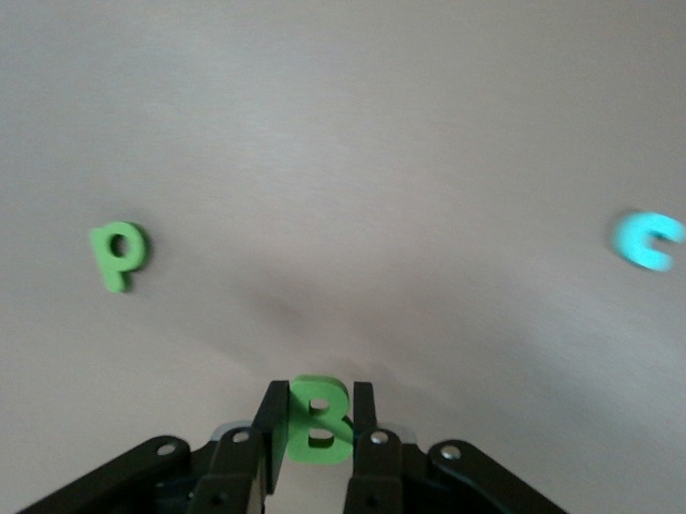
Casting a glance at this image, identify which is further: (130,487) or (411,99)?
(411,99)

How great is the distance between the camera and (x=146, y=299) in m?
0.20

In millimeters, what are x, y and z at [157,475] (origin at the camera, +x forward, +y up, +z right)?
(101, -53, -47)

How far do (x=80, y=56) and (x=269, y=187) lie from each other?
0.361ft

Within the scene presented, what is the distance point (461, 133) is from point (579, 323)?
0.352ft

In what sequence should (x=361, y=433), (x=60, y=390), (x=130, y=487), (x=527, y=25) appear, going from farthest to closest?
(x=60, y=390), (x=527, y=25), (x=361, y=433), (x=130, y=487)

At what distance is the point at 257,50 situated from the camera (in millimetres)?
194

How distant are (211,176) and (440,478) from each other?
0.529ft

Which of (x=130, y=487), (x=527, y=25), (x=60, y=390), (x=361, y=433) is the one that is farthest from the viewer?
(x=60, y=390)

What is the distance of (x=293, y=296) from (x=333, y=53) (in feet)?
0.38

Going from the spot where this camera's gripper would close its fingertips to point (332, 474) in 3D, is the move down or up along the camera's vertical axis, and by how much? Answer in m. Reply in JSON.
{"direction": "down", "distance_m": 0.046}

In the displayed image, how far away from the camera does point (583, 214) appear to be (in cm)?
19.4

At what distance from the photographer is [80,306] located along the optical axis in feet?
0.68

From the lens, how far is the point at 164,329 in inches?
8.12

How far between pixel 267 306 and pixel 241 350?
2.6 cm

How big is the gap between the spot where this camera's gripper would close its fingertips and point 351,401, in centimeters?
3.9

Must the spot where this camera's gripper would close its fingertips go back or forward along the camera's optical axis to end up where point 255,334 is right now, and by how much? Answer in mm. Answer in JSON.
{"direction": "forward", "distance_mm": 41}

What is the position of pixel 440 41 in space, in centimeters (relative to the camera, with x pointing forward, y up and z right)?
(19.0, 10.2, 4.3)

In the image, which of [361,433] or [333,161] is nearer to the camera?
[361,433]

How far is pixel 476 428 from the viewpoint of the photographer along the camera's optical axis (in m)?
0.20

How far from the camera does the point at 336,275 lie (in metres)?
0.20

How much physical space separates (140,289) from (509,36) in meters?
0.21

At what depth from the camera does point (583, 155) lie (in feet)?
0.63

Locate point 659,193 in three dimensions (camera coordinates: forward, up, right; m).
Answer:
(0.192, 0.032, 0.146)

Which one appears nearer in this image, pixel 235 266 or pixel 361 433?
pixel 361 433

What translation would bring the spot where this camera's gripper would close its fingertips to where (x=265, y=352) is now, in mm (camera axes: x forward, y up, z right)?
(41, 17, -30)

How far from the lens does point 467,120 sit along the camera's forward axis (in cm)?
19.3
